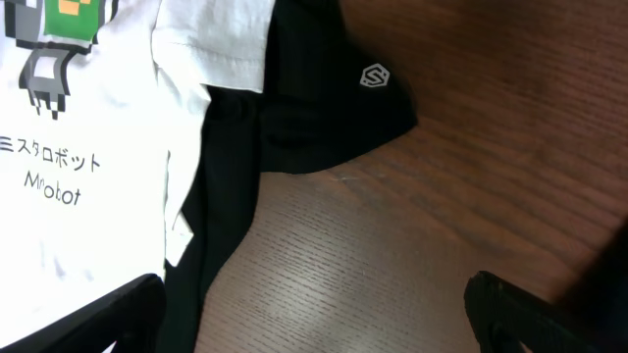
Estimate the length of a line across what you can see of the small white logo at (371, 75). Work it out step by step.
Actual size ~ 1.7 cm
Endpoints: (362, 75), (389, 75)
Size in the image = 389 - 362 = 27 px
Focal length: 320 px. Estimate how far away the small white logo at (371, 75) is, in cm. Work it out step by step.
Depth = focal length * actual size / size in the image = 320 * 1.7 / 27 = 20.1 cm
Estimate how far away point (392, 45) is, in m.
0.21
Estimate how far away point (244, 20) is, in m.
0.20
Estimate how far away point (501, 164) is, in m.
0.21
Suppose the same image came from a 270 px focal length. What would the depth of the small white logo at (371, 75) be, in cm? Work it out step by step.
Depth = focal length * actual size / size in the image = 270 * 1.7 / 27 = 17.0 cm
